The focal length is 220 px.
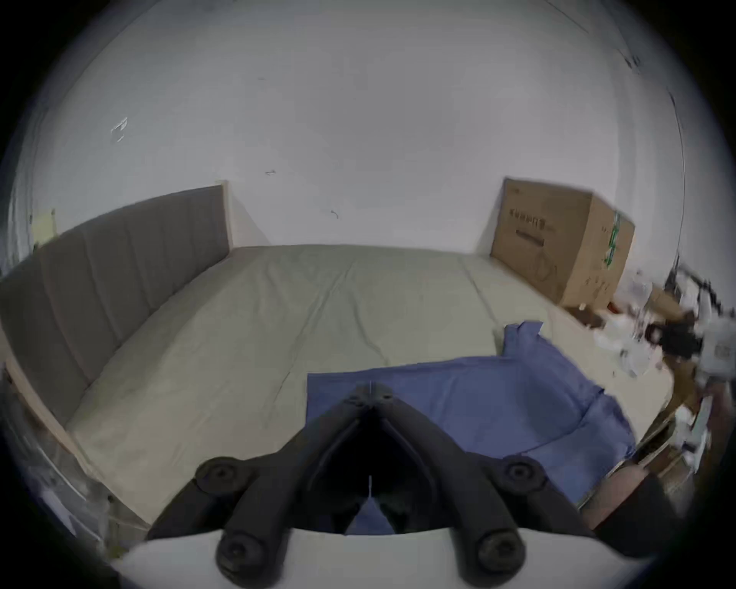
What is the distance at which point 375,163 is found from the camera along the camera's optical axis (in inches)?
36.72

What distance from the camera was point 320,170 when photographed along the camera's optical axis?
929 mm

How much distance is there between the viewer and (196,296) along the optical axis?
59.3 cm

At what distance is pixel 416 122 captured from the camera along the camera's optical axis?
83.2 centimetres

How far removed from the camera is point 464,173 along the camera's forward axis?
97.0cm

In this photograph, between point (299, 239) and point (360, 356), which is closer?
point (360, 356)

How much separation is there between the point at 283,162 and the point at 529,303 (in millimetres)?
1269

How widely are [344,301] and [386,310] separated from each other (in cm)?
12.3

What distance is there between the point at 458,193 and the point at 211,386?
1.272m

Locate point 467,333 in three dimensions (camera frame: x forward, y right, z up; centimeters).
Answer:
(52.8, 25.8, -9.8)

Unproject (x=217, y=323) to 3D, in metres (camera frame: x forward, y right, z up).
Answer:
(0.487, -0.402, -0.074)

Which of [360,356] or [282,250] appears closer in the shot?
[360,356]

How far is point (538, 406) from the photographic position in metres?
0.308

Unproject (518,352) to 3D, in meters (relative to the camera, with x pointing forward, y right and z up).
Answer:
(0.441, 0.366, -0.140)

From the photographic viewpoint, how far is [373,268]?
87.4cm

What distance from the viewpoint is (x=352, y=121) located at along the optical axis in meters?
0.821

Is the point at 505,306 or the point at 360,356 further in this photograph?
the point at 505,306

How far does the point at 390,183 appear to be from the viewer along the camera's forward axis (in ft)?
3.240

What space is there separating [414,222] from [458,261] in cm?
30.7

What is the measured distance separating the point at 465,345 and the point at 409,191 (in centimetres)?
83.4

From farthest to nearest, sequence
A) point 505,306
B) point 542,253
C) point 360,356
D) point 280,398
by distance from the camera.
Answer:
point 542,253
point 505,306
point 360,356
point 280,398

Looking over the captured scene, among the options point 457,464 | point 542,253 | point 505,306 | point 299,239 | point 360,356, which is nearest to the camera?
point 457,464

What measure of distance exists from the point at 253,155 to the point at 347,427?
1219 mm
